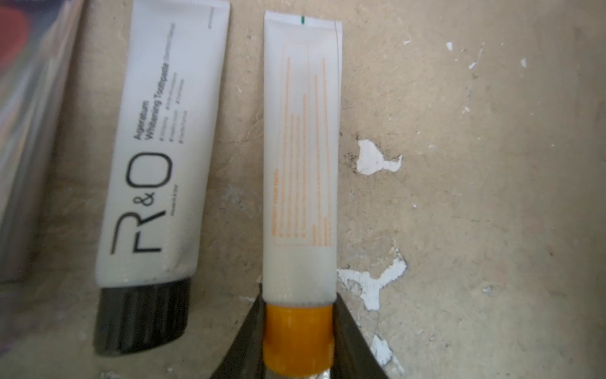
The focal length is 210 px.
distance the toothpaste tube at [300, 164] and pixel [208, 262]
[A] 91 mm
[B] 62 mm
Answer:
[B]
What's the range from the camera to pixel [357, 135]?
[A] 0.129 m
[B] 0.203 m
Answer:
[A]
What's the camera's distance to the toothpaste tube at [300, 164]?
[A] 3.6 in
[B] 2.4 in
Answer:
[A]
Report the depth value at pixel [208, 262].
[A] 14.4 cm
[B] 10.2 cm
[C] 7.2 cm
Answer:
[B]
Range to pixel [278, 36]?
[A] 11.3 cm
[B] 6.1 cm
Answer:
[A]
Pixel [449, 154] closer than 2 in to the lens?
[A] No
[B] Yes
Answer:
[A]
